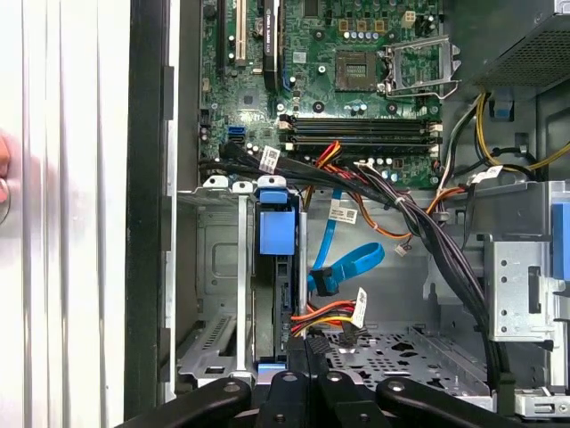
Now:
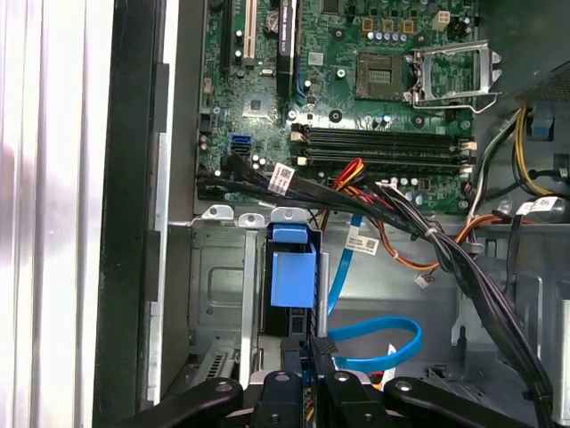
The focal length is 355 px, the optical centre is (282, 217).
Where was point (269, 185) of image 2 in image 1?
[260, 166]
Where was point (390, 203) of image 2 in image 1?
[365, 178]
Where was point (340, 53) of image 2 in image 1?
[321, 51]
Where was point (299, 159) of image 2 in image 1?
[287, 144]
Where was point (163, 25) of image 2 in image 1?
[168, 36]
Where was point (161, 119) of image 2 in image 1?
[169, 109]
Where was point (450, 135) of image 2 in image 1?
[420, 119]
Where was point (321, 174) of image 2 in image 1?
[306, 157]
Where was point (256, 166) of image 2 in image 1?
[250, 152]
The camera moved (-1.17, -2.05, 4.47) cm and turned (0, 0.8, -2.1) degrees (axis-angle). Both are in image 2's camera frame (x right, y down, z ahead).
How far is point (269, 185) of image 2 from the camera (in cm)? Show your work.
In image 1: (260, 166)
Lens distortion: small
Without the rotation = (260, 166) rotated by (0, -0.8, 2.1) degrees = (257, 165)
Parallax in y = 165 − 185 = -20 px
Pixels from centre = 165 − 217 = -52 px
Depth = (focal length × move down − pixels from centre × move ahead) ÷ parallax = (355 × (-2.05) − (-52) × 4.47) ÷ (-20) = (-727.75 − (-232.44)) ÷ (-20) = -495.31 ÷ (-20) = 24.8 cm
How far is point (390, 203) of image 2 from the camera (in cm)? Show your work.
In image 1: (365, 178)
Lens distortion: small
Without the rotation = (365, 178) rotated by (0, -0.8, 2.1) degrees = (361, 181)
Parallax in x = 361 − 390 = -29 px
Pixels from centre = 361 − 282 = 79 px
Depth = (focal length × move right − pixels from centre × move ahead) ÷ parallax = (355 × (-1.17) − 79 × 4.47) ÷ (-29) = (-415.35 − 353.13) ÷ (-29) = -768.48 ÷ (-29) = 26.5 cm
